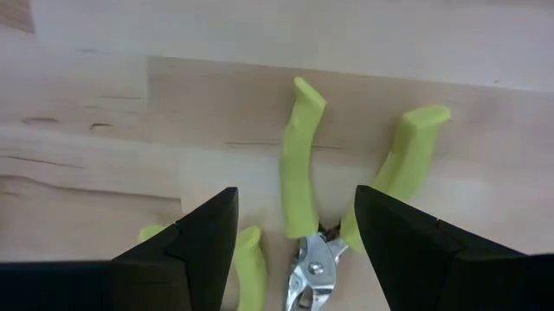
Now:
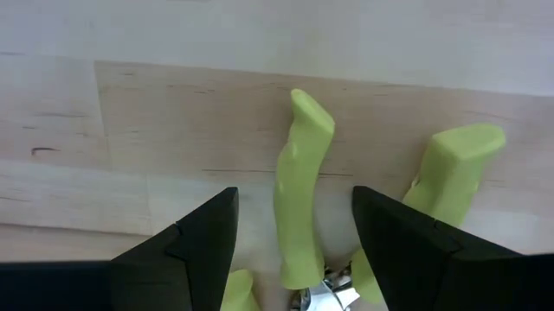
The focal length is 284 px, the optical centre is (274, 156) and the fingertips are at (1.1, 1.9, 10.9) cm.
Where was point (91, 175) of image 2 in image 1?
[135, 147]
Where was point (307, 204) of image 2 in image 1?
[305, 173]
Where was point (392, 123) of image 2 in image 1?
[370, 105]
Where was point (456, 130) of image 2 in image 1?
[417, 110]
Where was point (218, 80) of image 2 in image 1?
[240, 71]
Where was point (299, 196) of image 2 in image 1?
[298, 166]
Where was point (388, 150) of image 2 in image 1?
[368, 127]
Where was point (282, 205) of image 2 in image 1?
[286, 173]
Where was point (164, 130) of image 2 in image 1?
[196, 110]
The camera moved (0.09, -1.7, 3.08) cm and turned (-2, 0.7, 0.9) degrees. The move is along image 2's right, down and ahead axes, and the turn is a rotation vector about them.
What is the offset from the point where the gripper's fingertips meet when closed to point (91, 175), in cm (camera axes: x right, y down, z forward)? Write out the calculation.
Match in image 1: (135, 147)
Lens distortion: small
Without the rotation = (135, 147) rotated by (2, -0.7, -0.9) degrees = (130, 139)
Disparity in x = 130 - 91 = 39 px
Pixels from centre = 130 - 274 = -144 px
Depth = (focal length * move right - pixels from centre * move ahead) / disparity = (284 * 0.09 - (-144) * 3.08) / 39 = (25.56 - (-443.52)) / 39 = 469.08 / 39 = 12.0 cm
Right of the camera = (x - centre x) * depth / focal length = (91 - 274) * 12.0 / 284 = -7.7 cm
Down from the camera = (y - centre y) * depth / focal length = (175 - 156) * 12.0 / 284 = 0.8 cm
From the fingertips = (right, down, depth) - fingertips = (-7.7, 0.8, 12.0) - (1.1, 1.9, 10.9) = (-8.8, -1.1, 1.1) cm
Would closing now pinch that exact spot? no
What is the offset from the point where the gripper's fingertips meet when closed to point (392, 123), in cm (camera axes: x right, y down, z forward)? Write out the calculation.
Match in image 1: (370, 105)
Lens distortion: small
Without the rotation = (370, 105) rotated by (2, -0.7, -0.9) degrees = (366, 93)
Disparity in y = 93 - 123 = -30 px
Pixels from centre = 93 - 156 = -63 px
Depth = (focal length * move down - pixels from centre * move ahead) / disparity = (284 * (-1.7) - (-63) * 3.08) / (-30) = (-482.8 - (-194.04)) / (-30) = -288.76 / (-30) = 9.6 cm
Right of the camera = (x - centre x) * depth / focal length = (392 - 274) * 9.6 / 284 = 4.0 cm
Down from the camera = (y - centre y) * depth / focal length = (123 - 156) * 9.6 / 284 = -1.1 cm
From the fingertips = (right, down, depth) - fingertips = (4.0, -1.1, 9.6) - (1.1, 1.9, 10.9) = (2.9, -3.0, -1.3) cm
Would closing now pinch that exact spot? no
